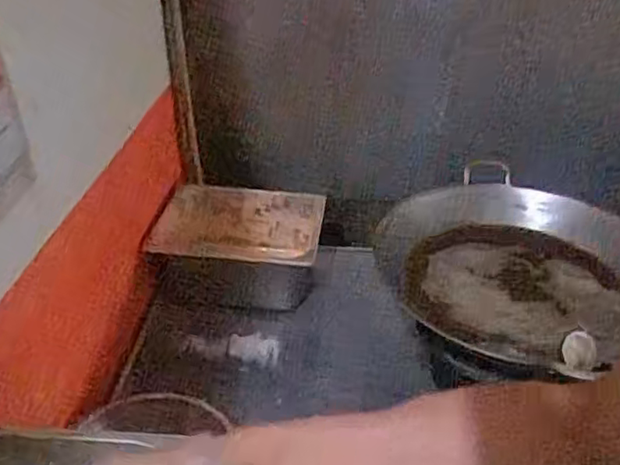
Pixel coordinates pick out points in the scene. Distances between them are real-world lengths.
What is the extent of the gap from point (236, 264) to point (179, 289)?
115 millimetres

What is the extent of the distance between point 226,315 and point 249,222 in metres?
0.26

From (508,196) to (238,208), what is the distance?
21.95 inches

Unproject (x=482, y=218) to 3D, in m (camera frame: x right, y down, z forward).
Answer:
(0.322, -0.026, 1.139)

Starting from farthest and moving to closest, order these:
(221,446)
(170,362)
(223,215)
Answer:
(223,215) → (170,362) → (221,446)

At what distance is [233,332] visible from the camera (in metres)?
1.15

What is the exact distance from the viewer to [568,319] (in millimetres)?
952

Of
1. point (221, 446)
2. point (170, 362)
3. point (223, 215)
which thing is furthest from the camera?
point (223, 215)

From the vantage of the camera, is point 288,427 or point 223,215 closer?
point 288,427

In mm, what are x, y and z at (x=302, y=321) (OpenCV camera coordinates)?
(-15, 171, 1183)

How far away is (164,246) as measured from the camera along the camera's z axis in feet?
4.42

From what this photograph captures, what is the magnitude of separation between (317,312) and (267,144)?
1.089ft

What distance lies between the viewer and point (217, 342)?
1.13 meters

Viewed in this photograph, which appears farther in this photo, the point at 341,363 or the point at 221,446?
the point at 341,363

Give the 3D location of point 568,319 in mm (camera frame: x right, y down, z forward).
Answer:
(407, 137, 957)

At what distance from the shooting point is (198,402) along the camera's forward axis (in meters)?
0.95

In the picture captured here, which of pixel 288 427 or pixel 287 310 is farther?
pixel 287 310

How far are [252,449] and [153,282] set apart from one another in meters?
0.77

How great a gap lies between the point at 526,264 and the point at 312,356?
0.42 m

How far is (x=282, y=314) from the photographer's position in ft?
3.90

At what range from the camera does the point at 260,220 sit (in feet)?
4.43

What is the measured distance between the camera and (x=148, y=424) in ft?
3.04

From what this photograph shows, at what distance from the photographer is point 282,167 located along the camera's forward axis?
1.21m
